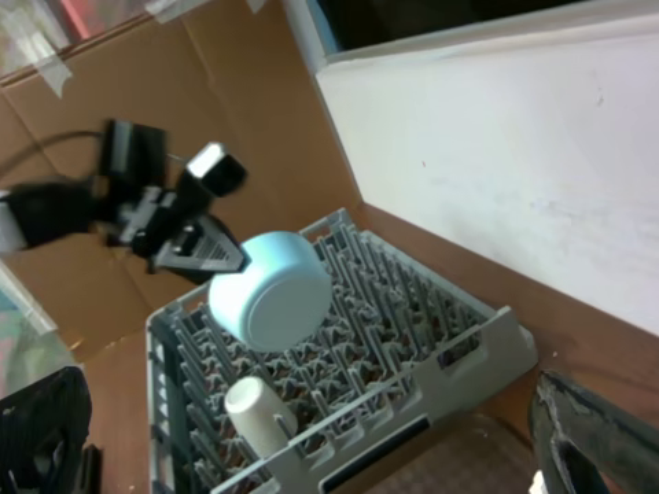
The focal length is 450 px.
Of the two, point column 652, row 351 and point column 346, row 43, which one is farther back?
My answer is point column 346, row 43.
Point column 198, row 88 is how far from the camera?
94.9 cm or so.
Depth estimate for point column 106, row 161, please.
Close to 43.5 cm.
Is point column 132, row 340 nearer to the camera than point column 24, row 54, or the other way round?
Point column 24, row 54 sits closer.
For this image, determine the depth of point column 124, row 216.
It's roughly 43.9 cm from the lens.
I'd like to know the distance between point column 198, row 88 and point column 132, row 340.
Just about 60.0 cm.
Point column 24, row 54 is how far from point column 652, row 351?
It comes to 112.1 cm.
